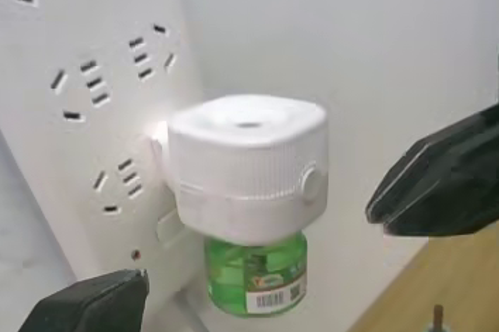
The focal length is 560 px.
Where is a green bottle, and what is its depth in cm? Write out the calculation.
Position in the image: (254, 280)
Edge pixels: (207, 280), (305, 272)
Size in the image = sqrt((305 - 207)^2 + (280 - 272)^2) = 98 px
Real size: about 4.1 cm
Depth = focal length * real size / size in the image = 560 * 4.1 / 98 = 23.4 cm
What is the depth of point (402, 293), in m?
0.559
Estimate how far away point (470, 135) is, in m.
0.170
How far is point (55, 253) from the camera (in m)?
0.236
